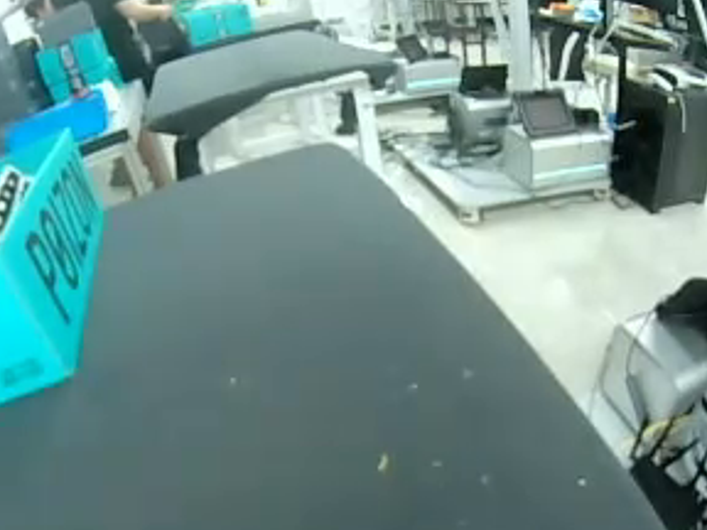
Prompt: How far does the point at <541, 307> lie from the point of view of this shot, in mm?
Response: 1566 mm

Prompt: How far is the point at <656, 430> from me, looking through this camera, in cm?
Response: 92.2 cm

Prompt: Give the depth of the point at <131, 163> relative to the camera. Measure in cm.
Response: 137.2 cm

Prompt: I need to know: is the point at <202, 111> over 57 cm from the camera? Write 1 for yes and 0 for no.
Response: 1

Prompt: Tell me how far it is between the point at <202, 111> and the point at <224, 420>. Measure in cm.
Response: 112.8 cm

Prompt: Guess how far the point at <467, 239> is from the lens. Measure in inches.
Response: 75.8 in

